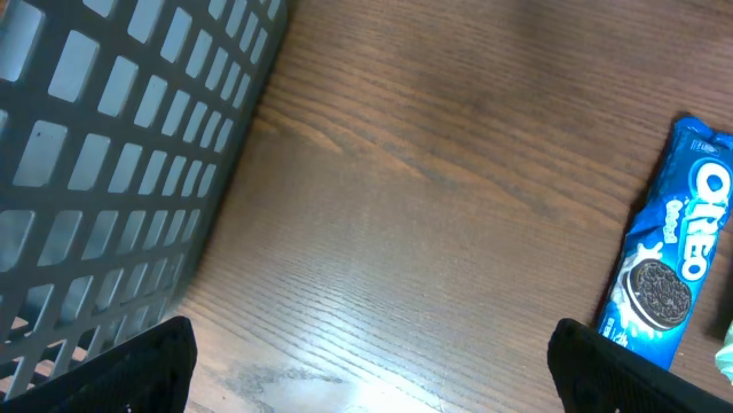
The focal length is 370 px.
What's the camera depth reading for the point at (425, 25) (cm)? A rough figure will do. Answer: Approximately 32cm.
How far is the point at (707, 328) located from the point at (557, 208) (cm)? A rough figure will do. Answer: Approximately 14cm.
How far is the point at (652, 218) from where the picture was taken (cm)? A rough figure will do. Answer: Approximately 27cm.
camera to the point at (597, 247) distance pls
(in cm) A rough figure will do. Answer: Approximately 29cm.
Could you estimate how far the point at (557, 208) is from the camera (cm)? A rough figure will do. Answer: Approximately 30cm.
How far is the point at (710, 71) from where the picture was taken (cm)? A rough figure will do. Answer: Approximately 29cm.
